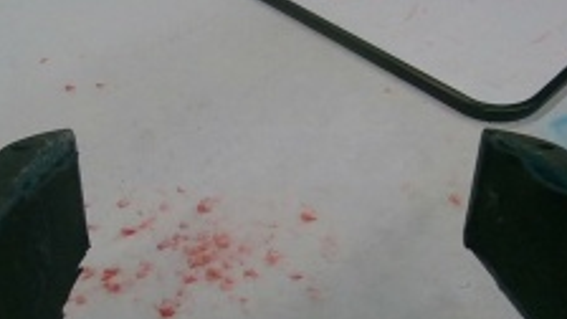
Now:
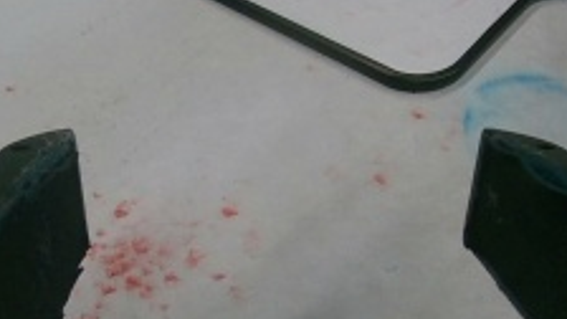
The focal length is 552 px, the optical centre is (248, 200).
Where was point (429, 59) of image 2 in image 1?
[506, 92]
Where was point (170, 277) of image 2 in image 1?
[250, 272]
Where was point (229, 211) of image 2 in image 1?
[307, 216]
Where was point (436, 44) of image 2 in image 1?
[514, 78]
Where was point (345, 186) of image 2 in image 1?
[421, 203]
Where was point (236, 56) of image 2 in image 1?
[317, 74]
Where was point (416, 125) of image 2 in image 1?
hidden
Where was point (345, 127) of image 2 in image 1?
[422, 149]
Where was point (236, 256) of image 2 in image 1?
[314, 259]
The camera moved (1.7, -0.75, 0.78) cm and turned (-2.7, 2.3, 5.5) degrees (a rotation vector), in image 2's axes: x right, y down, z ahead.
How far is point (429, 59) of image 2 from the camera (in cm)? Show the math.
Same point in image 1: (506, 92)
Lens distortion: small
With the camera's turn undone = (506, 92) rotated by (2.7, -2.3, -5.5) degrees = (470, 44)
Shift in x = 470 − 429 = 41 px
Pixels from centre = 470 − 248 = 222 px
Depth = (focal length × move right − pixels from centre × move ahead) ÷ shift = (552 × 1.7 − 222 × 0.78) ÷ 41 = (938.4 − 173.16) ÷ 41 = 765.24 ÷ 41 = 18.7 cm
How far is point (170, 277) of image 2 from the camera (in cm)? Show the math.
Same point in image 1: (250, 272)
Lens distortion: small
With the camera's turn undone = (250, 272) rotated by (2.7, -2.3, -5.5) degrees = (234, 246)
Shift in x = 234 − 170 = 64 px
Pixels from centre = 234 − 248 = -14 px
Depth = (focal length × move right − pixels from centre × move ahead) ÷ shift = (552 × 1.7 − (-14) × 0.78) ÷ 64 = (938.4 − (-10.92)) ÷ 64 = 949.32 ÷ 64 = 14.8 cm
